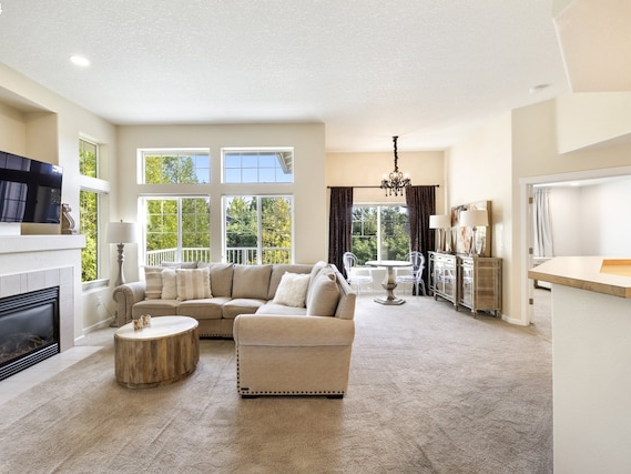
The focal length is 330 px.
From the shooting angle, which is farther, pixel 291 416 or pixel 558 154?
pixel 558 154

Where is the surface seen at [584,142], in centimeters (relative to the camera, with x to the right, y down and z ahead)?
(327, -115, 406)

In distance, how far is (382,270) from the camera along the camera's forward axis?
720 cm

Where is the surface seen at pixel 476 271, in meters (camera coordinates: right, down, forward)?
(2.47, 0.53, 5.10)

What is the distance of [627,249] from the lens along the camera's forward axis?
274 inches

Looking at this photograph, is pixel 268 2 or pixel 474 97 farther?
pixel 474 97

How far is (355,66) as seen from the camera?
335 centimetres

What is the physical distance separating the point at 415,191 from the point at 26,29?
20.8 ft

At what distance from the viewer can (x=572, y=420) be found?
151 centimetres

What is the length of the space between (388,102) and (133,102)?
3351mm

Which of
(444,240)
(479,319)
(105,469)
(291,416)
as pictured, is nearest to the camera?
(105,469)

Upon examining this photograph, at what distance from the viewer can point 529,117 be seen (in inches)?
183

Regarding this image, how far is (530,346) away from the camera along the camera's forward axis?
153 inches

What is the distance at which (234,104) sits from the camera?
4332mm

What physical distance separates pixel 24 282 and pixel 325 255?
3.73 metres

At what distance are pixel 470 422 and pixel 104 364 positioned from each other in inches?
133

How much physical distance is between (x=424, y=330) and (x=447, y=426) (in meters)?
2.33

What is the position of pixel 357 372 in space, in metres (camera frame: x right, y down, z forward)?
(0.40, 1.30, 3.15)

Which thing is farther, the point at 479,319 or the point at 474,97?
the point at 479,319

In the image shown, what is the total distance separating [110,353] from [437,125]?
5.60m

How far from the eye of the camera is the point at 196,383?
2.85 meters

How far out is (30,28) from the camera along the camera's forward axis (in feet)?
8.59

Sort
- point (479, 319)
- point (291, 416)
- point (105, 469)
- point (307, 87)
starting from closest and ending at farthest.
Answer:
point (105, 469), point (291, 416), point (307, 87), point (479, 319)
